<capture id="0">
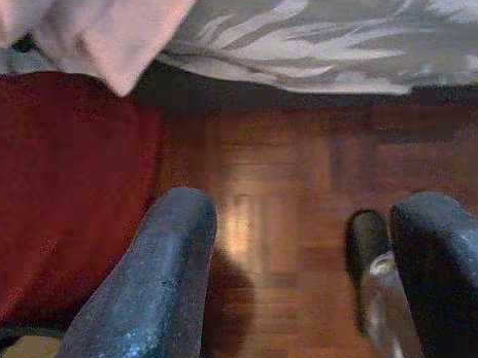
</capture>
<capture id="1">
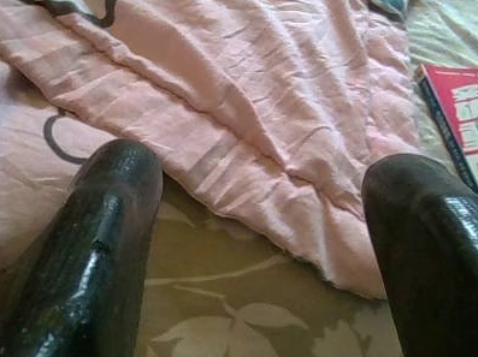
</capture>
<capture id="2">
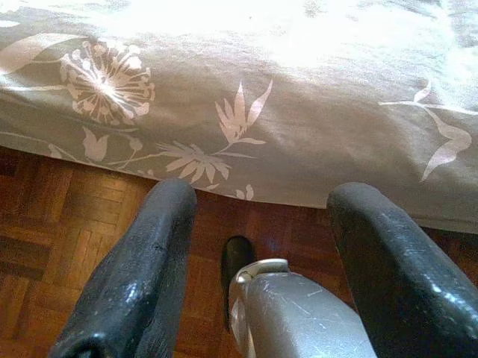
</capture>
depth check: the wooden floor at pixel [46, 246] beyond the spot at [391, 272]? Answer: yes
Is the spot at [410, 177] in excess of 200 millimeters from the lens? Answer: yes
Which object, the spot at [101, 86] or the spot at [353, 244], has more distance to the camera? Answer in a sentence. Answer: Seen from the camera, of the spot at [101, 86] and the spot at [353, 244] the further one is the spot at [101, 86].
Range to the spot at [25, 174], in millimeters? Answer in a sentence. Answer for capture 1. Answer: The estimated depth of the spot at [25, 174] from the camera is 241 millimeters.
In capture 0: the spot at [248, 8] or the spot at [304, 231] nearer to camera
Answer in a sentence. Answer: Measured from the camera, the closer of the spot at [248, 8] and the spot at [304, 231] is the spot at [248, 8].
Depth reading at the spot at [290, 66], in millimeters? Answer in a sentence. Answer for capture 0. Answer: Along the camera's viewing axis, the spot at [290, 66] is 400 millimeters out.
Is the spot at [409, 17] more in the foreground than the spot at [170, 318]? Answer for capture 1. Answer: no
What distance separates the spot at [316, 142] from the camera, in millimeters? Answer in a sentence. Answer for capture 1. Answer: The estimated depth of the spot at [316, 142] from the camera is 333 millimeters.
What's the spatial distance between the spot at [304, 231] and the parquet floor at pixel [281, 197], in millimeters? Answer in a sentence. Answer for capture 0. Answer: In the real scene, the spot at [304, 231] and the parquet floor at pixel [281, 197] are separated by 66 millimeters, point to point.
